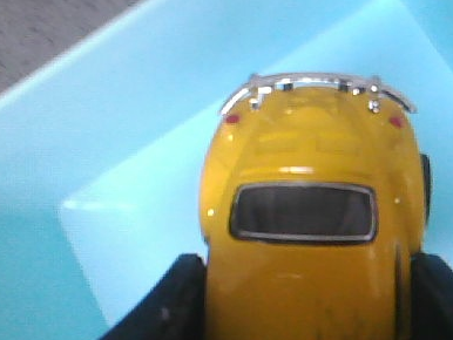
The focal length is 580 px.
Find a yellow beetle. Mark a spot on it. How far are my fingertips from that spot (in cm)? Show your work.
Where the fingertips would meet: at (305, 326), depth ≈ 11.6 cm
Yellow beetle: at (315, 188), depth ≈ 10.0 cm
Ahead = object depth − fingertip depth = 10.0 − 11.6 = -1.6 cm
Right of the fingertips ≈ 0.2 cm
Down from the fingertips ≈ -2.8 cm
Straight-line distance = √(ahead² + right² + down²) = √((-1.6)² + 0.2² + (-2.8)²) = 3.2 cm
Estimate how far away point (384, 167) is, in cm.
10.8
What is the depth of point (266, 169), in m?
0.103
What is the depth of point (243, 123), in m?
0.114
